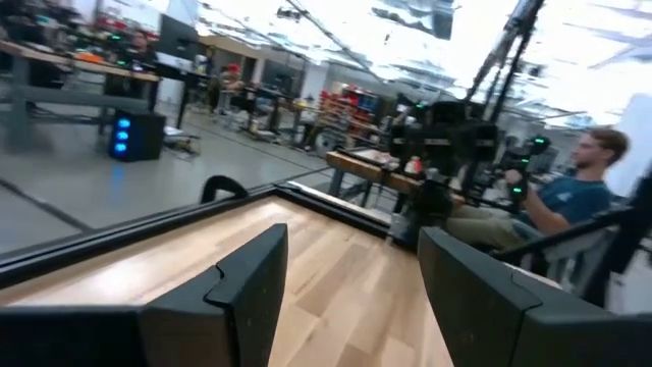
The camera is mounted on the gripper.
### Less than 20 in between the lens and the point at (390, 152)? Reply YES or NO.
NO

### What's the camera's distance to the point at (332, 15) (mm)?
~5202 mm

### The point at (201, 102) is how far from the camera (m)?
~5.458 m

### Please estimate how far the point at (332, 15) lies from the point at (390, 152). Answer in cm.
~527.2 cm

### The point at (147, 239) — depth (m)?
~0.481 m

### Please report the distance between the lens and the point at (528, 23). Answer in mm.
~1538 mm

